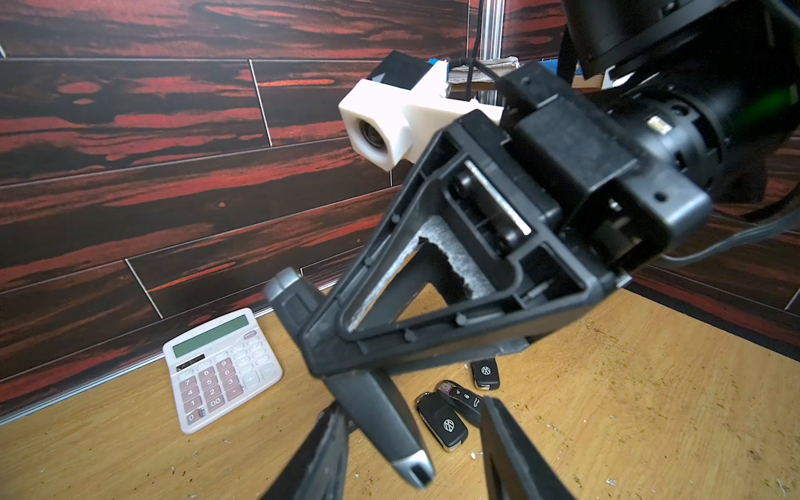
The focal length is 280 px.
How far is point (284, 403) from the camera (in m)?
0.364
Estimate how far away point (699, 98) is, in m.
0.095
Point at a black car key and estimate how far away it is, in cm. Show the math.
Location: (437, 413)
Opposite edges: (429, 428), (453, 410)
Size in the image = sqrt((453 - 429)^2 + (428 - 410)^2) = 30 px
Actual size ≈ 3.4 cm
Distance = focal length * actual size / size in the image = 280 * 3.4 / 30 = 31.7 cm
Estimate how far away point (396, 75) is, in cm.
12.8
